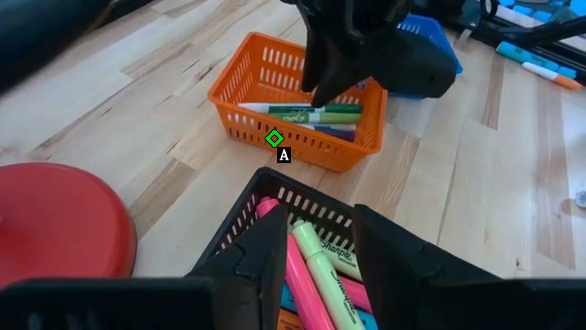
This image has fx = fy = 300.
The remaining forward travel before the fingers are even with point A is 7 inches.
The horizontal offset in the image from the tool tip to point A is 1 inch left.
